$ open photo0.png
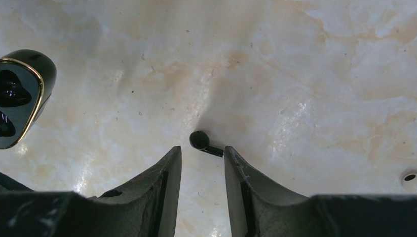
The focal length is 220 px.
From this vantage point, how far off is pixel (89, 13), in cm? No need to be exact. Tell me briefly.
About 17 centimetres.

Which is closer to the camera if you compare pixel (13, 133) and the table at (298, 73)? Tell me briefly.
Pixel (13, 133) is closest.

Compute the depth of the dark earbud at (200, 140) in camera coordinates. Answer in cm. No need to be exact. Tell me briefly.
It's 17 centimetres away.

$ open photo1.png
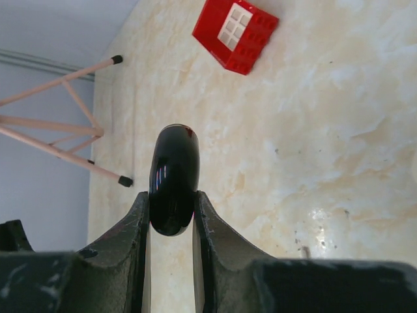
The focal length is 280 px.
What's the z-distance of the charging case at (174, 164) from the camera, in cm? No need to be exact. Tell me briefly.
It's about 13 centimetres away.

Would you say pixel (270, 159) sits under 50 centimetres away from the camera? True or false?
True.

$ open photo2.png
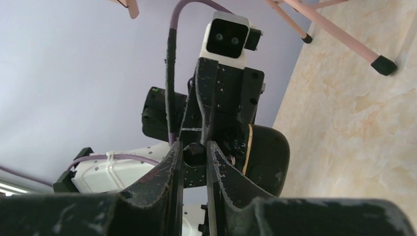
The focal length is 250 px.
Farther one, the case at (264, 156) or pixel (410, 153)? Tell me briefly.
My answer is pixel (410, 153).

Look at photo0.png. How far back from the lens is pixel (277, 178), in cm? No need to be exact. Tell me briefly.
Depth: 18 centimetres.

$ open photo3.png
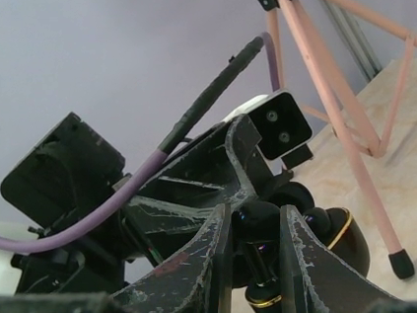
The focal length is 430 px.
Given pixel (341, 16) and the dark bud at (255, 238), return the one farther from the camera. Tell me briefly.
Pixel (341, 16) is further.

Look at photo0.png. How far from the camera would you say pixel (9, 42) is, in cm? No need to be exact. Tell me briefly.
19 centimetres or so.

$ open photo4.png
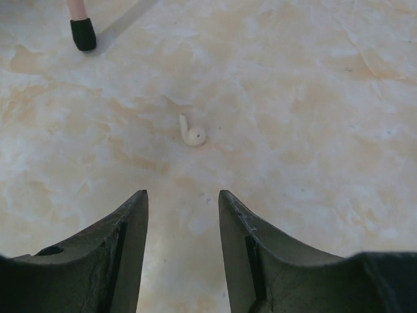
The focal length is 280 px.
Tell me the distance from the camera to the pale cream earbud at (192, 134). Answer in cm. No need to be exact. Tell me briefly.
Its depth is about 23 centimetres.

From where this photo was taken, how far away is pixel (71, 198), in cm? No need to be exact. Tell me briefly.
I'd say 21 centimetres.

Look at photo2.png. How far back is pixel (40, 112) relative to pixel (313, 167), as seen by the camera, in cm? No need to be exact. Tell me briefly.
Pixel (40, 112) is 31 centimetres farther back.

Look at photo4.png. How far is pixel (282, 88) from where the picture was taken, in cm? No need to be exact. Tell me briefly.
Somewhere near 25 centimetres.

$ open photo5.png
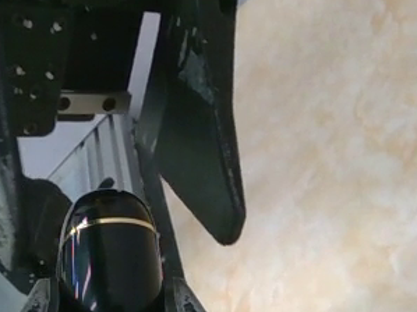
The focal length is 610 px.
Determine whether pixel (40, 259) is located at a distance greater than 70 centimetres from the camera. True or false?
False.

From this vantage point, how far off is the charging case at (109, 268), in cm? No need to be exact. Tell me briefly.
It's 12 centimetres away.

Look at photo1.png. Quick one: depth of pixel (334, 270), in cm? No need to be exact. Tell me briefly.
3 centimetres from the camera.

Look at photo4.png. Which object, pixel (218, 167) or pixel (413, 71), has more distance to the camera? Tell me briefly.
It would be pixel (413, 71).

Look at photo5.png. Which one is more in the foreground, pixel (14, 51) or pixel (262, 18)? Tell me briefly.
Looks like pixel (14, 51).

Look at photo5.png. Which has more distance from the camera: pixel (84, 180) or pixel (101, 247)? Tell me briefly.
Pixel (84, 180) is more distant.

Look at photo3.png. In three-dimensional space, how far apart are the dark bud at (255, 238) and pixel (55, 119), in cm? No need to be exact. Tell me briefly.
My estimate is 57 centimetres.

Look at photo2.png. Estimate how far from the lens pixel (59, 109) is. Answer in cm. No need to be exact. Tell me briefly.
75 centimetres from the camera.

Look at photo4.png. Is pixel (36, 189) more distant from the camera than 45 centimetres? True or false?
False.

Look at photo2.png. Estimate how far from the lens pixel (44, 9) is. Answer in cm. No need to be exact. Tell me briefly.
Approximately 69 centimetres.

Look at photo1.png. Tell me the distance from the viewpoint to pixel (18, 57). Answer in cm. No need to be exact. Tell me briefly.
I'd say 81 centimetres.

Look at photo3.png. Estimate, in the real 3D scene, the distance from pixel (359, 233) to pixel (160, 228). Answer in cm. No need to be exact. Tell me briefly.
Estimated: 10 centimetres.

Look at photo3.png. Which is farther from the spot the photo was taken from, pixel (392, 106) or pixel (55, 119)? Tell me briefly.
Pixel (55, 119).

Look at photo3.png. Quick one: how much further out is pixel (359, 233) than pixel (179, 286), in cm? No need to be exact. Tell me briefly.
Roughly 8 centimetres farther from the camera.

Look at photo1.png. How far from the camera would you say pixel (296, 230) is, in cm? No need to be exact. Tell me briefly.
Approximately 25 centimetres.

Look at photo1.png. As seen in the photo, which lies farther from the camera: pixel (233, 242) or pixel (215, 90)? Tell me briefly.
Pixel (215, 90), by depth.

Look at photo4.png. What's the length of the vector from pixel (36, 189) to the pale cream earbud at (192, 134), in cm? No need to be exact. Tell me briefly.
Somewhere around 13 centimetres.

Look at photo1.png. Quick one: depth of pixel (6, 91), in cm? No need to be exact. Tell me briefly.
Somewhere near 79 centimetres.

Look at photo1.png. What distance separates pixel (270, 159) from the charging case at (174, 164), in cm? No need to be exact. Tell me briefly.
It's about 17 centimetres.

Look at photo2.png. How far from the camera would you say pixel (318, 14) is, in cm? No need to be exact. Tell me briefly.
Pixel (318, 14) sits about 35 centimetres away.

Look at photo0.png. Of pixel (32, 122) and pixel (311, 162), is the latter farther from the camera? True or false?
True.

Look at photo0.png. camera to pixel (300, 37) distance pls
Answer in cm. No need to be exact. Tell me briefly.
Its depth is about 15 centimetres.

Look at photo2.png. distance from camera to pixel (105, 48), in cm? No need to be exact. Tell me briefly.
71 centimetres, roughly.

